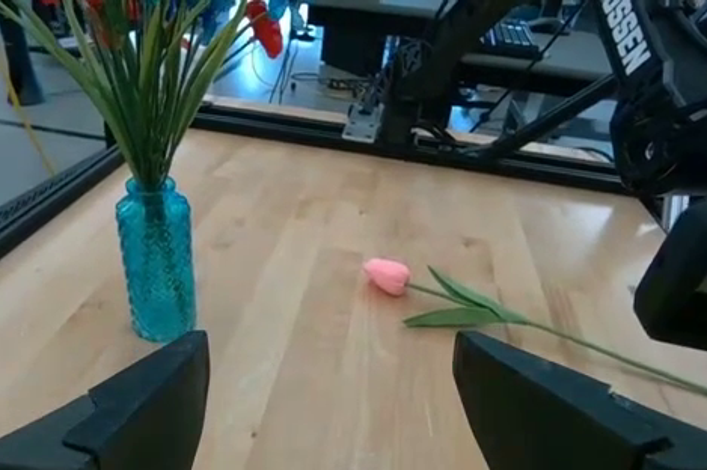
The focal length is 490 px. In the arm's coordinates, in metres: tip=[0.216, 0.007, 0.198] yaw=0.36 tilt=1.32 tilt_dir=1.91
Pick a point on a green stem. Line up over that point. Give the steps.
Green stem: at (639, 366)
Where the gripper would land: below the picture
Offset right in the picture ≈ 0.314 m
Offset up in the picture ≈ 0.224 m
Picture right, in the arm's axes = (cos(yaw), sin(yaw)) = (cos(0.36), sin(0.36)) = (0.936, 0.352)
Picture up, in the arm's axes = (-sin(yaw), cos(yaw)) = (-0.352, 0.936)
Move = offset right · picture right + offset up · picture up = 0.314 · (0.936, 0.352) + 0.224 · (-0.352, 0.936) = (0.215, 0.320) m
Target = tip + move = (0.216, 0.007) + (0.215, 0.320) = (0.431, 0.327) m
Distance to move = √(0.215² + 0.320²) = 0.386 m
Lined up before the move (within 0.02 m)? 0.386 ≥ 0.02, so no
